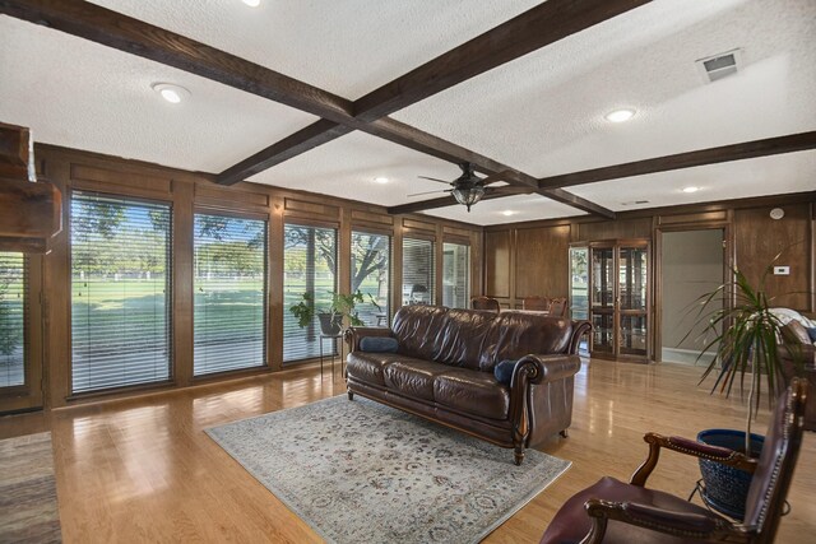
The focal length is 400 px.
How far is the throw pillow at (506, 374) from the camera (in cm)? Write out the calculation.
Edge pixels: (508, 359), (502, 384)
True size ≈ 18.9 cm
Size in pixels = √((508 - 502)² + (384 - 359)²) = 26 px
Distance from the camera = focal length × true size / size in pixels = 400 × 18.9 / 26 = 290.8 cm
